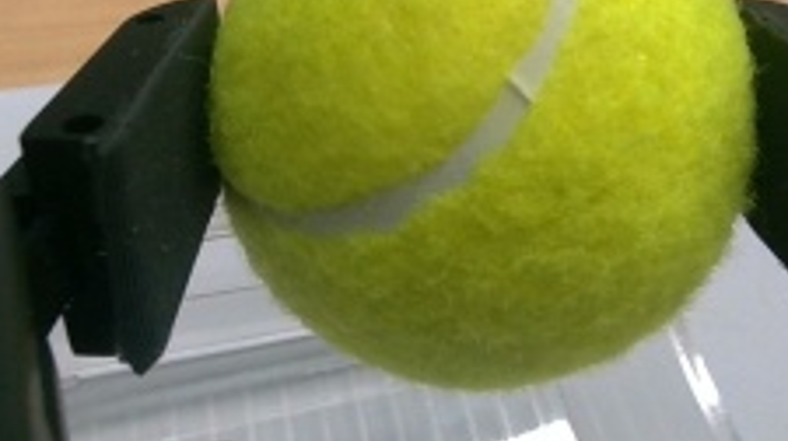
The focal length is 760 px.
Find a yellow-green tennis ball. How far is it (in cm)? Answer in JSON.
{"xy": [481, 85], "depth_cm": 7.8}
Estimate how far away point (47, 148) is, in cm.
7.4
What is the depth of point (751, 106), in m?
0.09
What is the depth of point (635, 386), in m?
0.23
